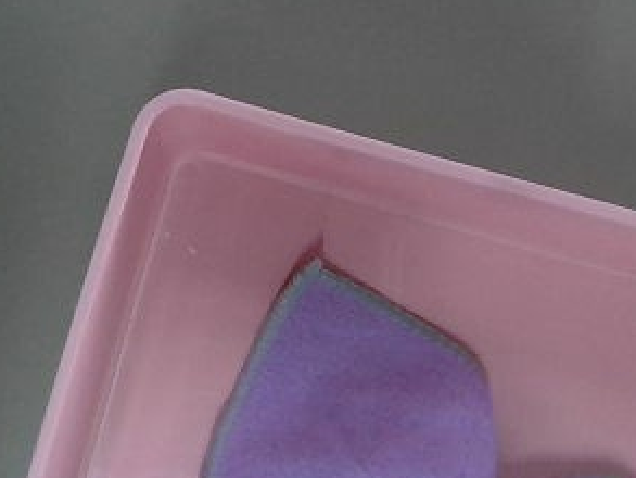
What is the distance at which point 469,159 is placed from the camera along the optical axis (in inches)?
15.09

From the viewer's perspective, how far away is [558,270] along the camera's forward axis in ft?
1.249

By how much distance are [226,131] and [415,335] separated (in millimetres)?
112

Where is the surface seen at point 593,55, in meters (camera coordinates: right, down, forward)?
(0.102, -0.069, 0.387)

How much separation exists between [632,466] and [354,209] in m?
0.134

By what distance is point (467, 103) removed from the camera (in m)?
0.382

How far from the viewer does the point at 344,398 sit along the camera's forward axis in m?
0.360

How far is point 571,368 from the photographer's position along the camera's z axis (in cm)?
38.3

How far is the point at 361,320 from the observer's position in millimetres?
367

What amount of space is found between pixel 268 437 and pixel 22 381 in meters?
0.091

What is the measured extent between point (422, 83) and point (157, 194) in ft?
0.352

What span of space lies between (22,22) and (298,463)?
186 millimetres

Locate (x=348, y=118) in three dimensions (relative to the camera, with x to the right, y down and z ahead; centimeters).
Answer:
(1.1, -4.5, 37.6)

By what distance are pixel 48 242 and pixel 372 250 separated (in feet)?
0.387

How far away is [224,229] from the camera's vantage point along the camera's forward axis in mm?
366

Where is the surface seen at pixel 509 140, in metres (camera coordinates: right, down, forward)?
(0.070, -0.037, 0.384)

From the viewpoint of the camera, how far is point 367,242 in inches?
14.58

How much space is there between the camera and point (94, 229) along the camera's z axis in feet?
1.195
